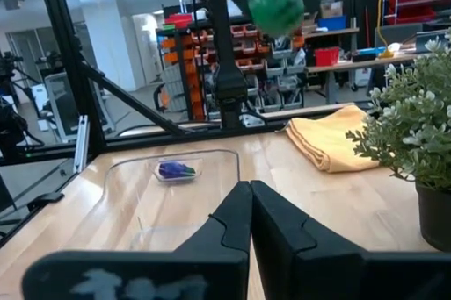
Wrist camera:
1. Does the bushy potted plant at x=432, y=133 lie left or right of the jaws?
Right.
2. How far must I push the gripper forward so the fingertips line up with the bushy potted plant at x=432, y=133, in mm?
118 millimetres.
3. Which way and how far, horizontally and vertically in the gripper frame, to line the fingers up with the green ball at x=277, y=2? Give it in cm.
Right: 4.7 centimetres, up: 8.9 centimetres.
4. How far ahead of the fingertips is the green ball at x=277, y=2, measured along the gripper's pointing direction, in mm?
230 millimetres.
